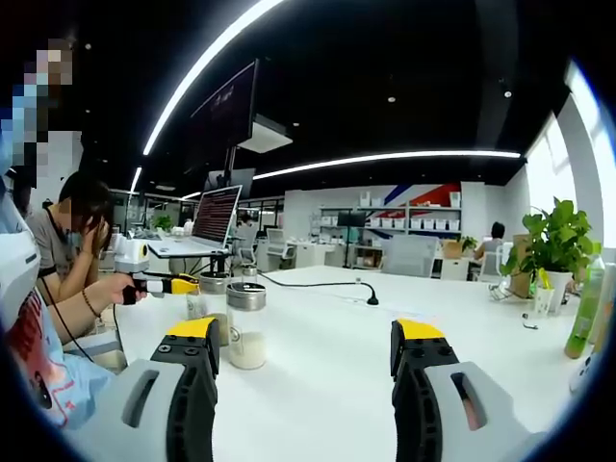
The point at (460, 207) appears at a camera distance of 3.83 m.
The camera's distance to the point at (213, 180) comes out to 1.94 m.
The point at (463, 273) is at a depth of 2.05 m.
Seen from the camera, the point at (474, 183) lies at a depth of 3.63 m.
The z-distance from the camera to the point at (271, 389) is 0.19 m.
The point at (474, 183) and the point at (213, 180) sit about 5.48 m from each other.
